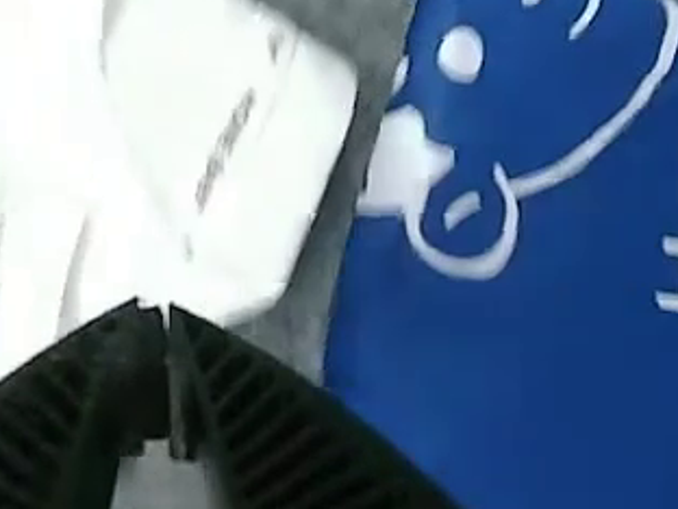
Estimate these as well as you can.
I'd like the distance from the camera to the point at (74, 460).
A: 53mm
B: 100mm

B: 100mm

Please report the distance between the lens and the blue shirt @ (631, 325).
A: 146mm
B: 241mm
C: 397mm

B: 241mm

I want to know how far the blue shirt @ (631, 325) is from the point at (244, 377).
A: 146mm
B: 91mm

A: 146mm

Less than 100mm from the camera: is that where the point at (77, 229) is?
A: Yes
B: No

B: No

